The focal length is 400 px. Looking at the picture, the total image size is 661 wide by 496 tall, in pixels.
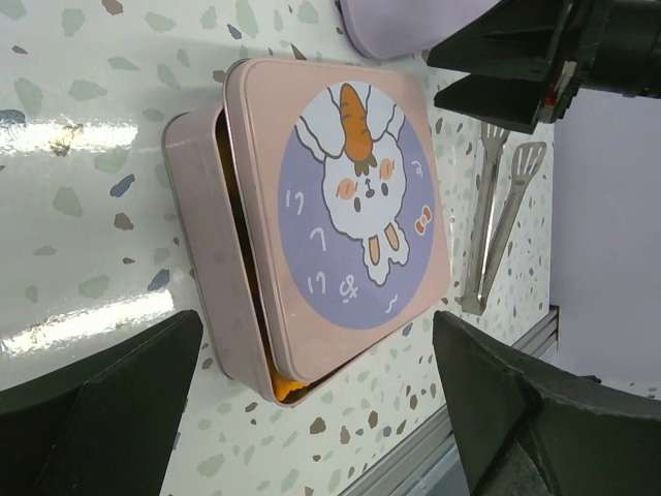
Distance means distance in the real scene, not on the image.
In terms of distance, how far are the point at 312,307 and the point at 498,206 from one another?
0.414 meters

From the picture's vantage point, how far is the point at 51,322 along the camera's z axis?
20.1 cm

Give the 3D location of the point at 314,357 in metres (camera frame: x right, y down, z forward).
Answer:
(-0.013, 0.062, 0.236)

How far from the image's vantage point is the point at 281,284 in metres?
0.216

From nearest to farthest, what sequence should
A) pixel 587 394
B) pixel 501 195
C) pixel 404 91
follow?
pixel 587 394
pixel 404 91
pixel 501 195

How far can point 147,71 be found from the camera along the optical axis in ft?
0.733

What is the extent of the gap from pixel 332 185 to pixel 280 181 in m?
0.040

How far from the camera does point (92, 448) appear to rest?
0.263 ft

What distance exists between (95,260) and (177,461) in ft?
0.456

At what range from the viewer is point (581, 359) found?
2.547 feet

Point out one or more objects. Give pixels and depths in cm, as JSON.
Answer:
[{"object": "orange cookie", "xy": [287, 389], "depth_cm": 24.0}]

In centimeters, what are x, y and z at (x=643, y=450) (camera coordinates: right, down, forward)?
(3.8, 2.5, 5.0)

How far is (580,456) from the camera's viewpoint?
0.061 meters

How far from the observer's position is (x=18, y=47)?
0.183 metres

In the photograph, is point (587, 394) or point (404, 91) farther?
point (404, 91)

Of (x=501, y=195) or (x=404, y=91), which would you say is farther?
(x=501, y=195)

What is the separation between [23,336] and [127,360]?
144 millimetres

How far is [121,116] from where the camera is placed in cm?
21.6
